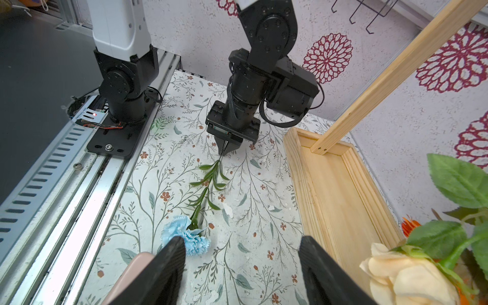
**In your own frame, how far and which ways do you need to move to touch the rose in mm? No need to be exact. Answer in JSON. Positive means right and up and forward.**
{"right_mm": 157, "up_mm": -88, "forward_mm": 31}

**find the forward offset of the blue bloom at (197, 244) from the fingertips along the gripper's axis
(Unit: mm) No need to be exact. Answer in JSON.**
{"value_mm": 101}

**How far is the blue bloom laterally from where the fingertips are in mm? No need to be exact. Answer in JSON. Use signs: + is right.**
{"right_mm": -66}

